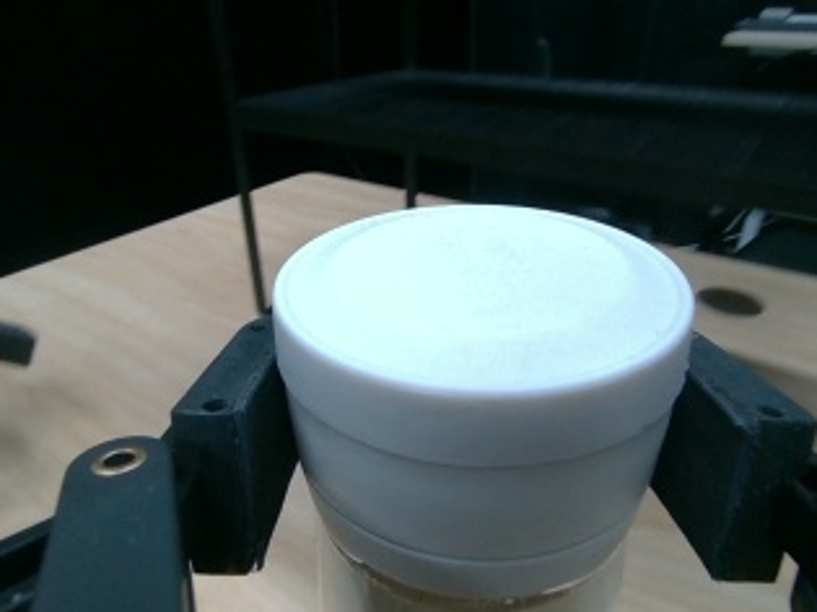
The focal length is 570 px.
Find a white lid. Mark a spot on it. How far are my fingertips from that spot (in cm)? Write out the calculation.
Where the fingertips would meet: at (459, 343), depth ~ 11.2 cm
White lid: at (481, 320), depth ~ 7.1 cm
Forward = object depth - fingertip depth = 7.1 - 11.2 = -4.1 cm
Right of the fingertips ~ 0.0 cm
Down from the fingertips ~ -0.5 cm
Straight-line distance = sqrt(forward**2 + right**2 + down**2) = sqrt((-4.1)**2 + 0.0**2 + (-0.5)**2) = 4.1 cm
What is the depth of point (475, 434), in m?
0.06
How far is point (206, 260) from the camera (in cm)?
47.6
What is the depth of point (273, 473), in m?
0.08
